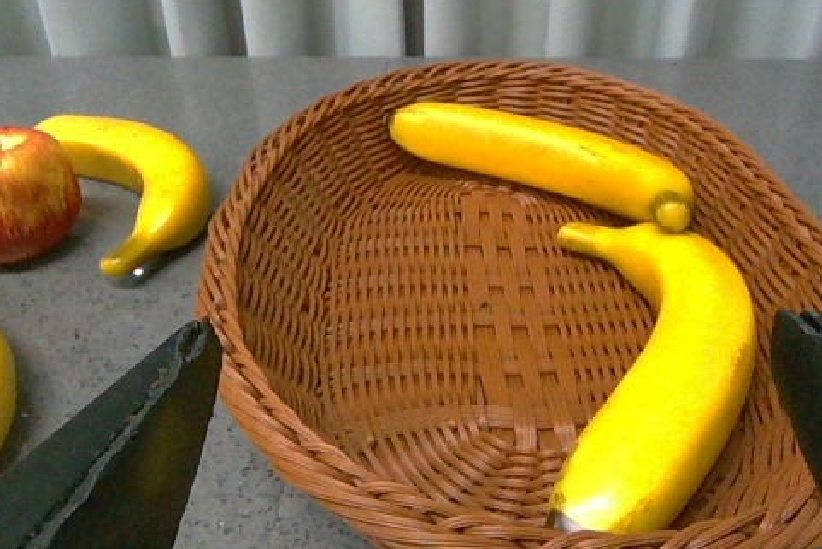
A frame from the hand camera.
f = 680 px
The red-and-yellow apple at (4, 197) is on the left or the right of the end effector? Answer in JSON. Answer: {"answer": "left"}
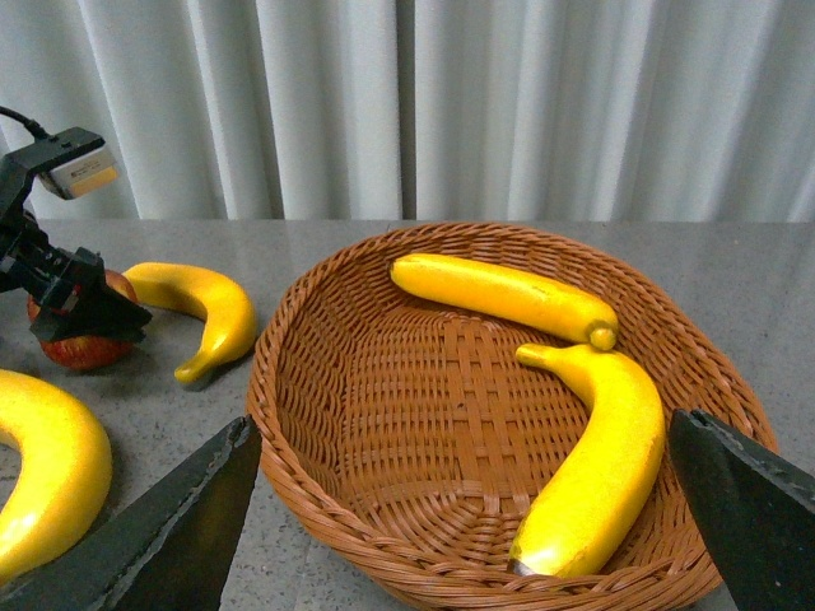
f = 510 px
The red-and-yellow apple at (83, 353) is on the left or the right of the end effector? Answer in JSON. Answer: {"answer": "left"}
